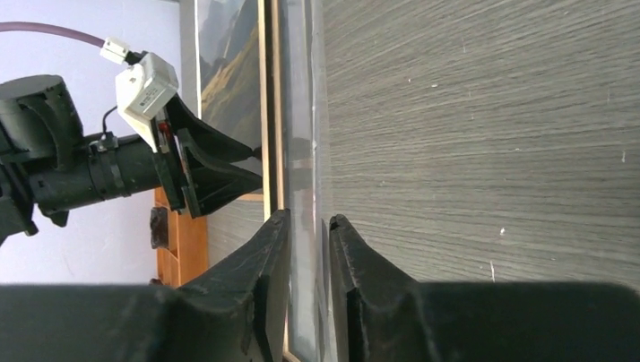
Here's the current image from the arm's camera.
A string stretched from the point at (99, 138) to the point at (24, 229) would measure 10.0 cm.
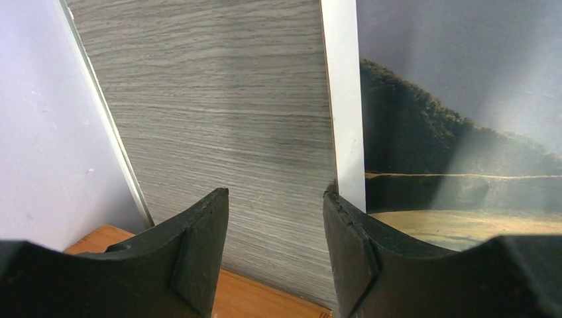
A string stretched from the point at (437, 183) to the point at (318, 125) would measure 5.6 cm.
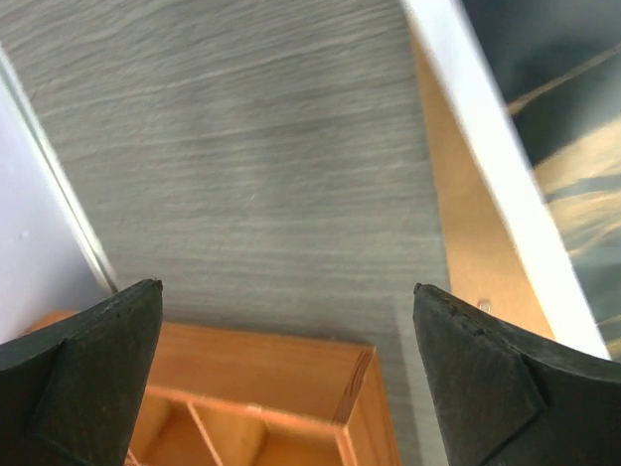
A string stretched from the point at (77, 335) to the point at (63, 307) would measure 28.0 cm.
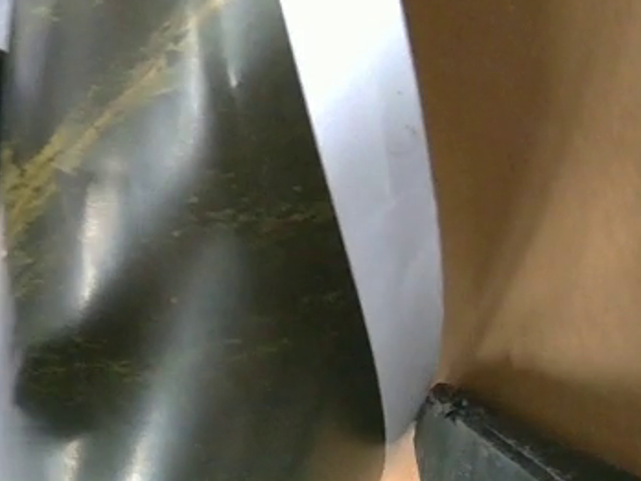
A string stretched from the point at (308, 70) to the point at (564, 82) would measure 4.1 cm.
